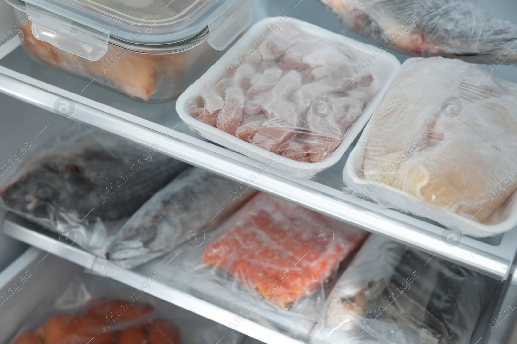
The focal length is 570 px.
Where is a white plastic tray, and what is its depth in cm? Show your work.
Position in the image: (269, 158)
Endpoints: (182, 119), (396, 74)
Span in the image = √((396 - 182)² + (119 - 74)²) = 219 px
True span ≈ 18.0 cm
Depth = focal length × true span / span in the image = 570 × 18.0 / 219 = 46.8 cm
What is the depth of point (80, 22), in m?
0.464
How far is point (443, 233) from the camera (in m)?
0.421
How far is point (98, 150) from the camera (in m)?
0.667
